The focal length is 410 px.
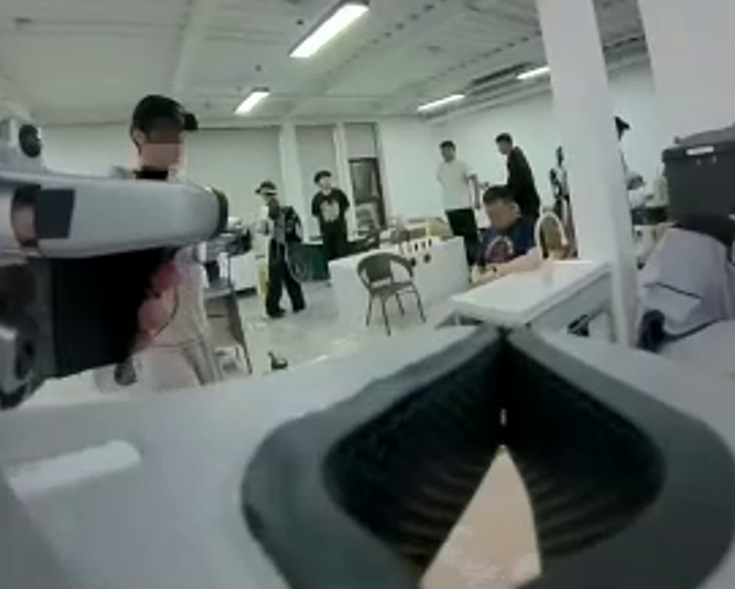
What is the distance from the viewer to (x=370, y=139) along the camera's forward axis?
5.13 metres

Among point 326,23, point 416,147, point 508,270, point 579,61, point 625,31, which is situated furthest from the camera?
point 416,147

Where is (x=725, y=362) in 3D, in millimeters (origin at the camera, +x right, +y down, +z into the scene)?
(911, 270, 883)

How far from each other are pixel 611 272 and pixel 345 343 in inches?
100.35

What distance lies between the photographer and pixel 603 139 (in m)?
1.65

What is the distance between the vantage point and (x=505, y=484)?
1.842ft

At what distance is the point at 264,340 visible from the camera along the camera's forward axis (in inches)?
172.06

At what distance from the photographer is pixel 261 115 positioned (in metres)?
4.88

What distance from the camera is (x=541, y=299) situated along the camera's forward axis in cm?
159.6

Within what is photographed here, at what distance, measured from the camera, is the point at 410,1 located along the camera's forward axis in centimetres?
272.1

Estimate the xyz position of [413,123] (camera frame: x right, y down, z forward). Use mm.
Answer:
(512, -2115, 4882)

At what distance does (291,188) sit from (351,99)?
51.88 inches

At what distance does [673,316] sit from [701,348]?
0.493ft

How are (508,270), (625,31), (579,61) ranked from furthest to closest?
(625,31)
(508,270)
(579,61)

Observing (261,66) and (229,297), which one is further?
(261,66)

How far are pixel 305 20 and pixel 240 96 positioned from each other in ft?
5.66

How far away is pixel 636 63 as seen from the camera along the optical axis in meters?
3.57

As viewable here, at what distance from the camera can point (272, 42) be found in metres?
3.37

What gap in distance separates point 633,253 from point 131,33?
3944 millimetres

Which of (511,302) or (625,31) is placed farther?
(625,31)

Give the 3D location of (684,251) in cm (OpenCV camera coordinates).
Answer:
(103.1, -6.7, 111.3)

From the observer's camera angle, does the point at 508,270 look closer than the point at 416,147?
Yes

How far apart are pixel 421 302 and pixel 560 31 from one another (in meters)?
3.17
